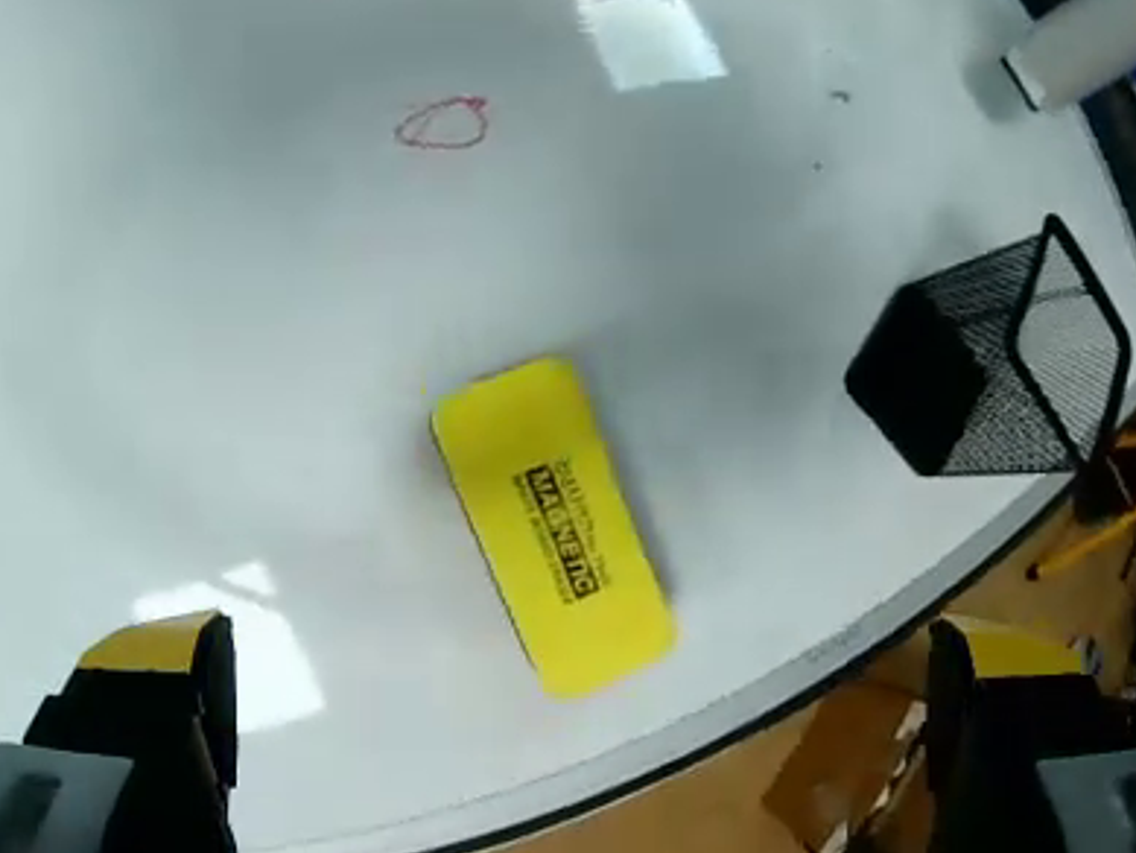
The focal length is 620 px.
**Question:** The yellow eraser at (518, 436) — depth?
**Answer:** I'd estimate 19.2 cm.

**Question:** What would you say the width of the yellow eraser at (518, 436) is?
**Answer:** Approximately 4.7 cm.

